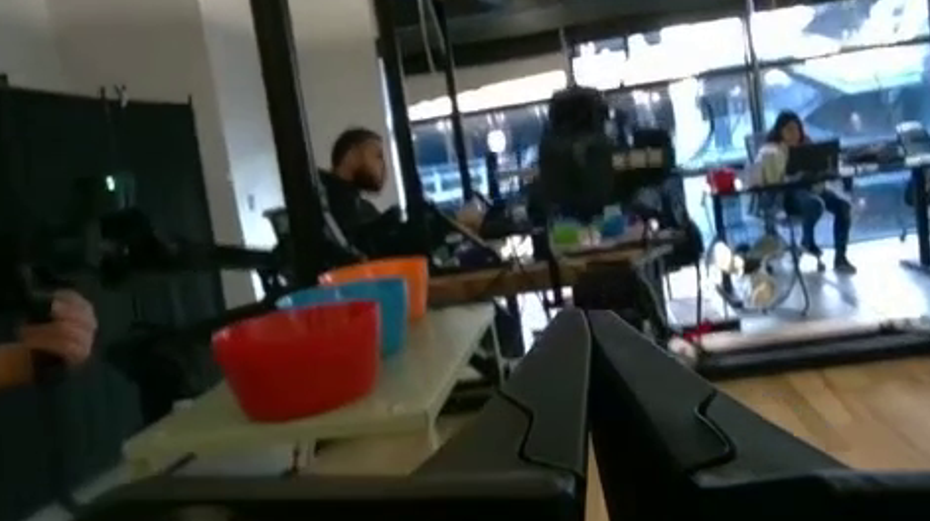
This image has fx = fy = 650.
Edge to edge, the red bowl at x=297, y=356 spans 101 mm.
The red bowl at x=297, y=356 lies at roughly 422 mm from the camera.
